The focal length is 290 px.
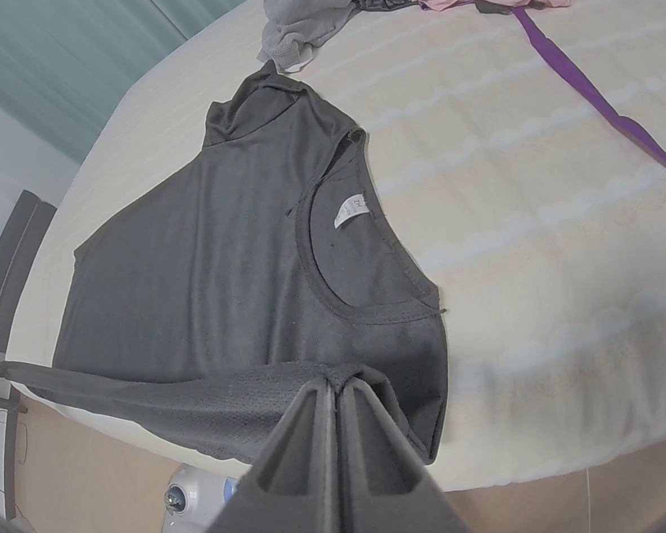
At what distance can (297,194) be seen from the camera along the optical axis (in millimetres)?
265

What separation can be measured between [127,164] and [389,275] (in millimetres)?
684

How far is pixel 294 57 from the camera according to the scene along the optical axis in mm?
355

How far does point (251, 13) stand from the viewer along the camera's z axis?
688 mm

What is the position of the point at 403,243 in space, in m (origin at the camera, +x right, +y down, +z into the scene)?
(0.051, -0.016, 0.205)

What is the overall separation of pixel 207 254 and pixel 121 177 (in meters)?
0.47

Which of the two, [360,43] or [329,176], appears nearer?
[329,176]

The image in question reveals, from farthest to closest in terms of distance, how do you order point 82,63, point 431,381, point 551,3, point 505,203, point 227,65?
point 82,63 > point 227,65 > point 551,3 > point 505,203 > point 431,381

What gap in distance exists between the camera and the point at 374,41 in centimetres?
32.2

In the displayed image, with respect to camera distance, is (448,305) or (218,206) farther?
(218,206)

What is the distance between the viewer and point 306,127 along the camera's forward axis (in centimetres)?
29.8

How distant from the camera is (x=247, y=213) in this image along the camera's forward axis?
0.29 m

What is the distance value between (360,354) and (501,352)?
84 millimetres

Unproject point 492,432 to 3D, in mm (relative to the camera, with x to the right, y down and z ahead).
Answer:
(87, 93, 139)

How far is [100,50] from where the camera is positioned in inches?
44.62

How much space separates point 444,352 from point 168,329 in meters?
0.26

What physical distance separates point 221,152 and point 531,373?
0.40 metres

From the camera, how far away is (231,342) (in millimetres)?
230

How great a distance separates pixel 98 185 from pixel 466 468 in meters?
0.91

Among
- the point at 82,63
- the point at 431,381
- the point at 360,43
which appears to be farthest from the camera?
the point at 82,63

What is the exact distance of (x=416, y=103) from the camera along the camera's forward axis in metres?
0.25

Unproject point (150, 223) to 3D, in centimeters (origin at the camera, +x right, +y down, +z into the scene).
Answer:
(-26.7, -5.7, 38.0)
